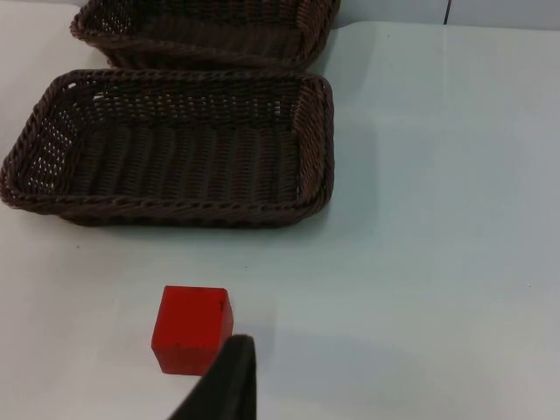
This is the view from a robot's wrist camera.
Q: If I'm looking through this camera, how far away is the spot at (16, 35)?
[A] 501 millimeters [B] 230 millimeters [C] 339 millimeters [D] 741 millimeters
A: [D]
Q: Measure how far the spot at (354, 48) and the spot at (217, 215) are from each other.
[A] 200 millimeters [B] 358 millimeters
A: [B]
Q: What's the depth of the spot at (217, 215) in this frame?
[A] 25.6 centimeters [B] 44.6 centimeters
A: [B]
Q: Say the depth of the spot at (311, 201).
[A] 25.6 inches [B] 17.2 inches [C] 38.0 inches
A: [B]
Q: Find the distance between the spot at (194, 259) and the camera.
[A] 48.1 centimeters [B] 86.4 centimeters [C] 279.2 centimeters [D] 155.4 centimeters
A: [A]
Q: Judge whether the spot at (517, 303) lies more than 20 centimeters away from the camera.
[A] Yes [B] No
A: [A]
